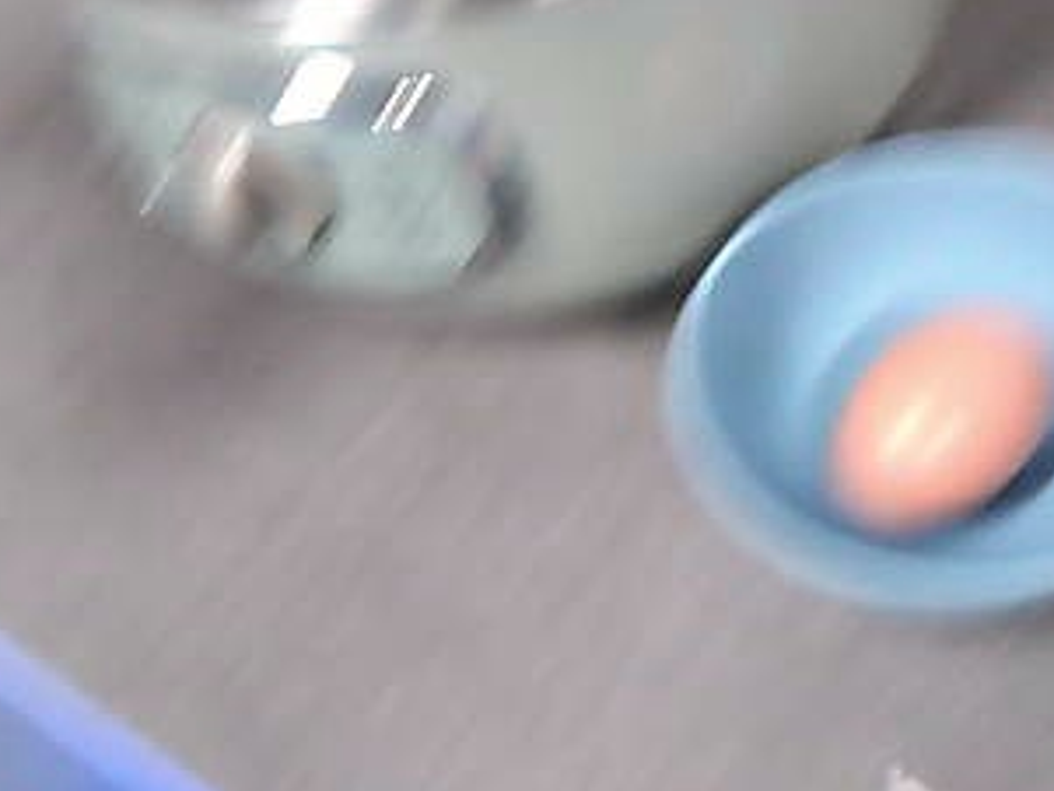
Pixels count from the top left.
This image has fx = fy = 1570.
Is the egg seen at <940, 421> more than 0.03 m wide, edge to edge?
Yes
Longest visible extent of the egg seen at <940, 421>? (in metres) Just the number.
0.060
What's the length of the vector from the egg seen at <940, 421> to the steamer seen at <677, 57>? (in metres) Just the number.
0.102
